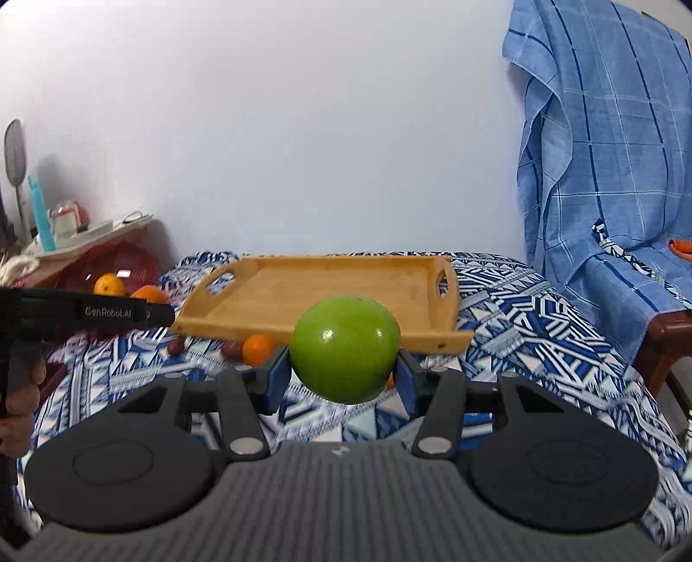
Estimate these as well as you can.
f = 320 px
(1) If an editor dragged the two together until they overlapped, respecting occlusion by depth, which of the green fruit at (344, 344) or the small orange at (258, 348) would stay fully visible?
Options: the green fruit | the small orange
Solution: the green fruit
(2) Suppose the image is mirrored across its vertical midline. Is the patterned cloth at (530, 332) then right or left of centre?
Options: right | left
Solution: left
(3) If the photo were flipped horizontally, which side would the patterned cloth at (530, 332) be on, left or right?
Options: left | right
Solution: left
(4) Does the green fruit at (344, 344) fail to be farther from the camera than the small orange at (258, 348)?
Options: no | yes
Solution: yes
